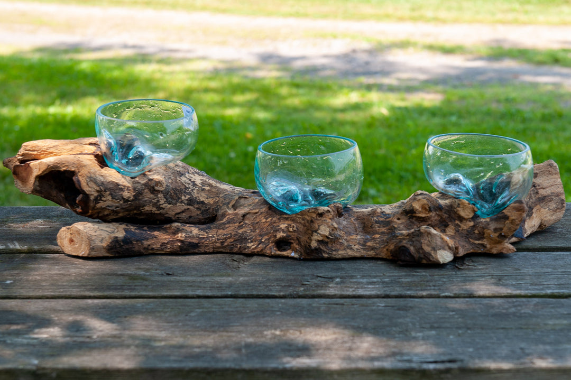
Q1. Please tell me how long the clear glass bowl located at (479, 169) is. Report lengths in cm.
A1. 11.3 cm

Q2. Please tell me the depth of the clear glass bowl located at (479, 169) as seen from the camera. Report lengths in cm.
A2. 85.1 cm

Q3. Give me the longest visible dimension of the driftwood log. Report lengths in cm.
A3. 56.6 cm

